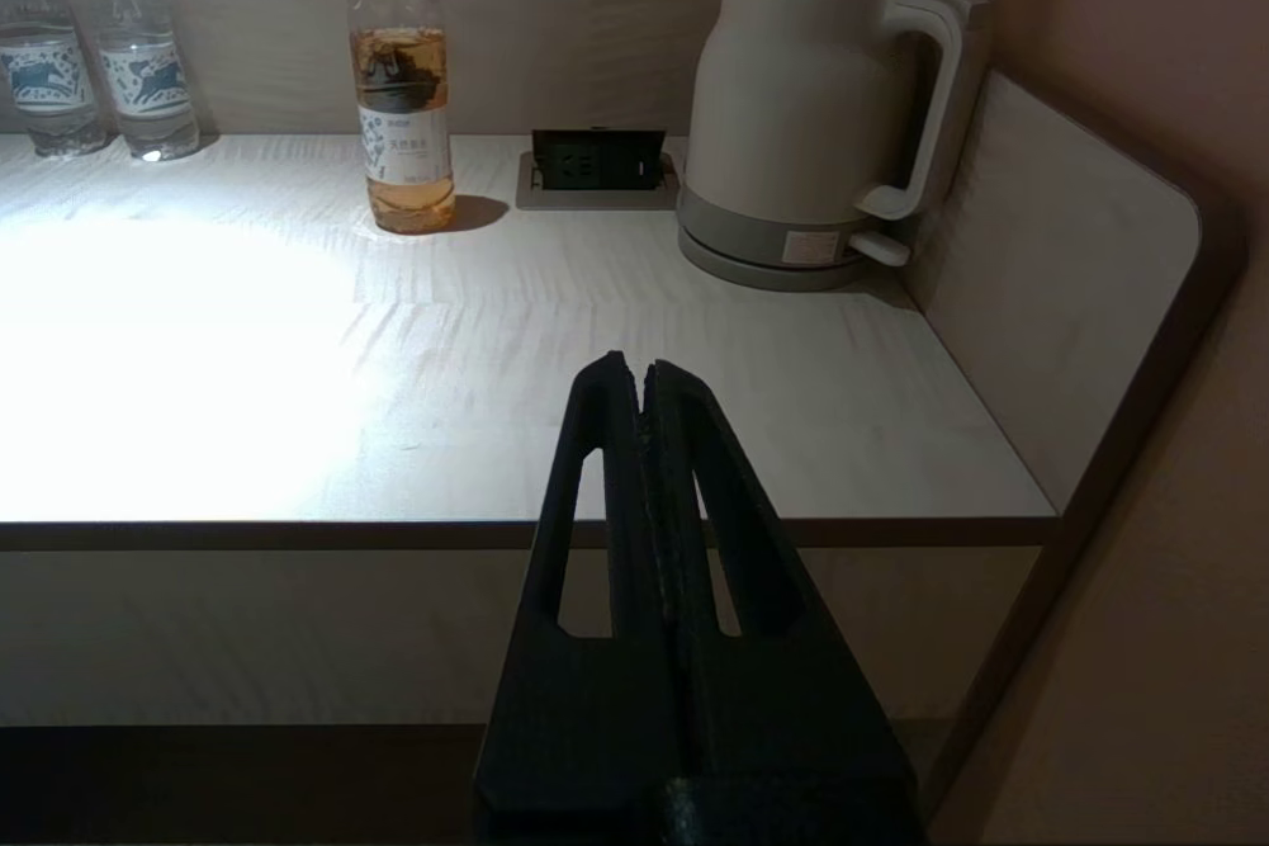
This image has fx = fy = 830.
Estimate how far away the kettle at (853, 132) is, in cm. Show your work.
True span ≈ 16.9 cm
Edge pixels: (695, 94), (956, 157)
Span in the image = sqrt((956 - 695)^2 + (157 - 94)^2) = 268 px
Distance from the camera = focal length * true span / span in the image = 830 * 16.9 / 268 = 52.3 cm
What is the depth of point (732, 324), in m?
0.522
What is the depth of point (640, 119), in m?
0.787
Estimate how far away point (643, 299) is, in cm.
54.4
